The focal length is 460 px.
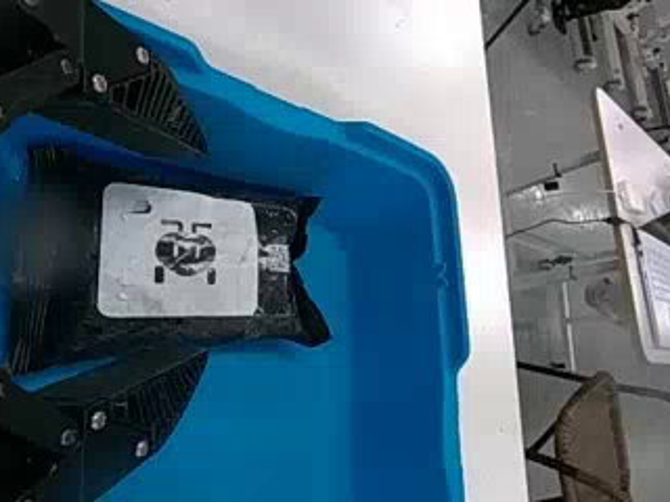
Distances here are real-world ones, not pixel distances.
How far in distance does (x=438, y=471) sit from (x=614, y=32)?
451.8 centimetres

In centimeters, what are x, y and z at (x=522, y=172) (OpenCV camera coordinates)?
(93.8, -39.3, 221.6)

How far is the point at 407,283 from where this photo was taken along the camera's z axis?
269 millimetres

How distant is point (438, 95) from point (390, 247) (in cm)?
21.4

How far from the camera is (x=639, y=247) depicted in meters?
0.877

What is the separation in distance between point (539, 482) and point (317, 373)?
1.952 meters

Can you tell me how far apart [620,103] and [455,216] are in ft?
13.236

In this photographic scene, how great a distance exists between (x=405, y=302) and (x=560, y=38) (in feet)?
10.944

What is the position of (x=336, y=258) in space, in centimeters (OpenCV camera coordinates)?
(0.1, 0.5, 30.1)

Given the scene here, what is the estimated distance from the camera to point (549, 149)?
247.6 centimetres

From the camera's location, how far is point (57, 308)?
186 millimetres

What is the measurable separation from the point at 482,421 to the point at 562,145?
8.698ft

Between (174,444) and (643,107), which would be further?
(643,107)

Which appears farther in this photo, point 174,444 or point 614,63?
point 614,63

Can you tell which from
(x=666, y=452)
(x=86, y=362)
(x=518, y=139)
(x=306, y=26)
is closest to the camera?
(x=86, y=362)

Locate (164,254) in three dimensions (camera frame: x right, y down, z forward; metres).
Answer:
(-0.074, 0.001, 0.202)

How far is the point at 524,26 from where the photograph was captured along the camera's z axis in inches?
101.73

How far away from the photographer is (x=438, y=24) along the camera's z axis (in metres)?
0.451

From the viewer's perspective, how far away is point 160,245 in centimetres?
20.2

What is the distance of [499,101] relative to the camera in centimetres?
220.6

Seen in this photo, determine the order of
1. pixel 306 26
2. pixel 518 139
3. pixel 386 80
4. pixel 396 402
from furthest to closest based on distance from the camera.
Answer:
pixel 518 139 → pixel 386 80 → pixel 306 26 → pixel 396 402

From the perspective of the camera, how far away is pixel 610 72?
337.0 centimetres
